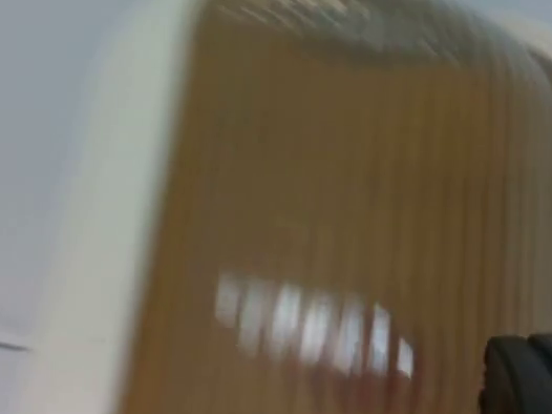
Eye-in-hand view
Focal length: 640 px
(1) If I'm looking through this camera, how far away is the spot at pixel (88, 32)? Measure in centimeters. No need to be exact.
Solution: ~53 centimeters.
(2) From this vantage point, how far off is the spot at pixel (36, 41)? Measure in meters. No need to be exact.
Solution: ~0.49 meters.
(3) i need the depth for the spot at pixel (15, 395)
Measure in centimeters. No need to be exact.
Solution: ~50 centimeters.
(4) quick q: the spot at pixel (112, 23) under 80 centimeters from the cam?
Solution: Yes.
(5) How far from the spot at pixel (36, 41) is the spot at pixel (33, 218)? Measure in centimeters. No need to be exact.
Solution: ~13 centimeters.
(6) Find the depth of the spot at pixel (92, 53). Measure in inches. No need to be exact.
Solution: ~21 inches.
